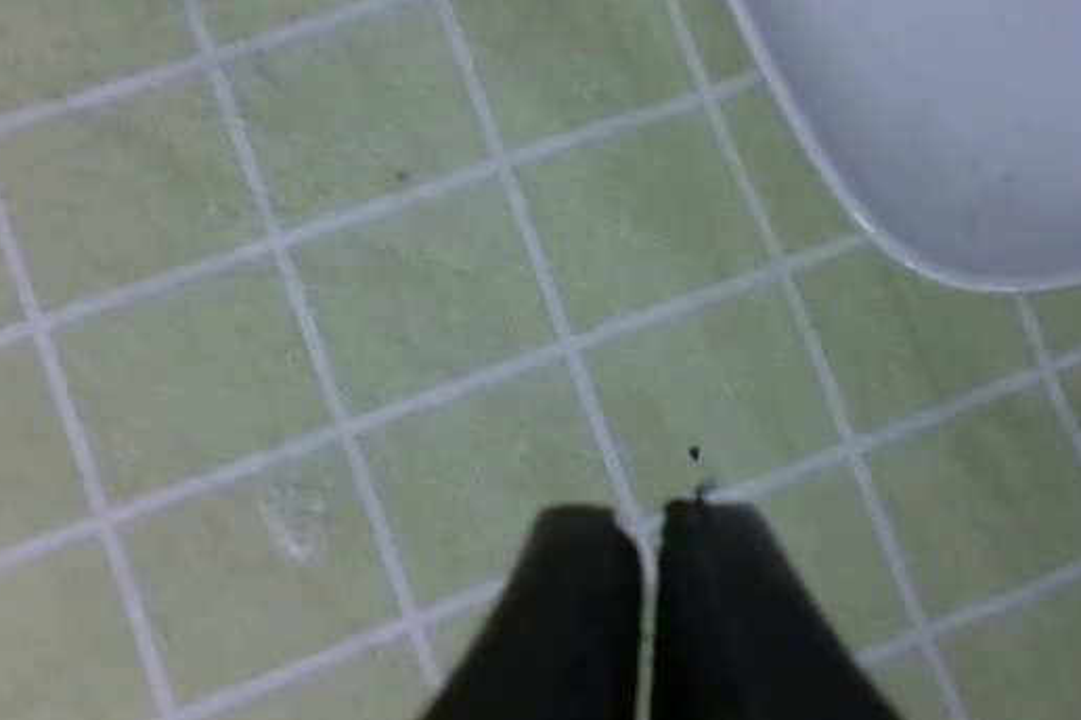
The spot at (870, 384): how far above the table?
It's 0.0 cm up.
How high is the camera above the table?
It's 37.8 cm up.
